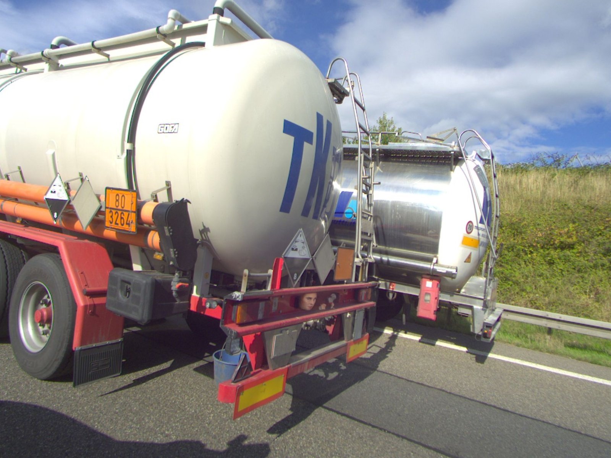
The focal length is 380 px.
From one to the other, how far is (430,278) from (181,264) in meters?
4.27

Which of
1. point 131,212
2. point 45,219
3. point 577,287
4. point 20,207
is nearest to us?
point 131,212

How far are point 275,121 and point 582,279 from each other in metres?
12.2

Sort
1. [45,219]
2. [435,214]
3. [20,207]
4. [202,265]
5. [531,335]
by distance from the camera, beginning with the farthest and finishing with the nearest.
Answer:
1. [531,335]
2. [435,214]
3. [20,207]
4. [45,219]
5. [202,265]

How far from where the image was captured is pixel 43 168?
3832mm

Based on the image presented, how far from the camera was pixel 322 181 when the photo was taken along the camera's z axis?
323 centimetres

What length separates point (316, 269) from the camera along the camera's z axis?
291cm

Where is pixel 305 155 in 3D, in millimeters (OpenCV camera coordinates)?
(0, -564, 3026)

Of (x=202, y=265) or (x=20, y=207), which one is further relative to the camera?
(x=20, y=207)

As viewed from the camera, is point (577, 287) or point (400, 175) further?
point (577, 287)

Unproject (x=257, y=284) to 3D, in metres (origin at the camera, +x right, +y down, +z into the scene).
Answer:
(-0.45, 0.50, 3.51)

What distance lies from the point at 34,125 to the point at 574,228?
15184 millimetres

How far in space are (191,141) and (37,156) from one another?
7.31ft

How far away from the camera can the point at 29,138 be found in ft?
12.7

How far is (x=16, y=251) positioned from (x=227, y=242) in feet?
8.71

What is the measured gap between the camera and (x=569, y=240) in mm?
11837

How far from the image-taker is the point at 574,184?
1756 centimetres

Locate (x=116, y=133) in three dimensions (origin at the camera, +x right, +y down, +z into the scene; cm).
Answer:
(-157, -76, 313)

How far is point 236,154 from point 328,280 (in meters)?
1.22

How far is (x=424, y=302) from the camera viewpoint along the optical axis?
19.2 ft

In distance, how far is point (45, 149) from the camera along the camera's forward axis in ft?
12.3

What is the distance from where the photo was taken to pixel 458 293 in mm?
5962

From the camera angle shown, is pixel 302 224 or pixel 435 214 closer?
pixel 302 224
